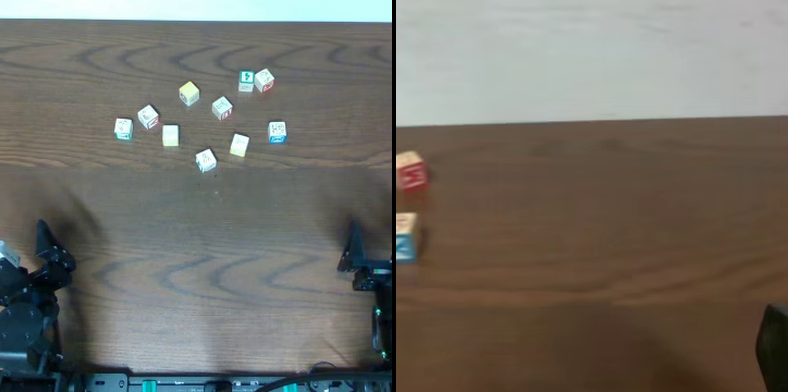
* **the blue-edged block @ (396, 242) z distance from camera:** 34.0 centimeters
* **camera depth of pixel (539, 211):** 42.1 centimeters
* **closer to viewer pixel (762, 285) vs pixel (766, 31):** Pixel (762, 285)
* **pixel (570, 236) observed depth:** 39.2 centimeters
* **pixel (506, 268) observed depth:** 35.2 centimeters
